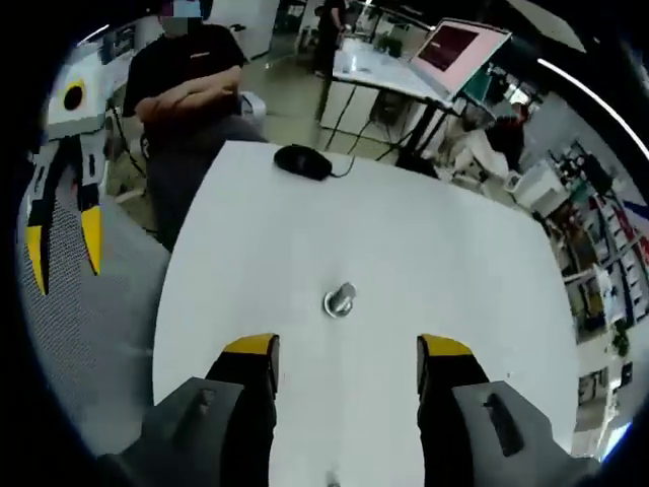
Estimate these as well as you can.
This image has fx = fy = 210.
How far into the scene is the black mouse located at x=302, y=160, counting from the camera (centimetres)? 36.7 cm
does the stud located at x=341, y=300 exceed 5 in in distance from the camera yes
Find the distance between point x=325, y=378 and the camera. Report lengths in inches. 8.9 in
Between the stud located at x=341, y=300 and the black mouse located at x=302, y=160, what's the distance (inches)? 10.2 in
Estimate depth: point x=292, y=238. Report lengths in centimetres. 31.5 cm
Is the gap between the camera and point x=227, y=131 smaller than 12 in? no
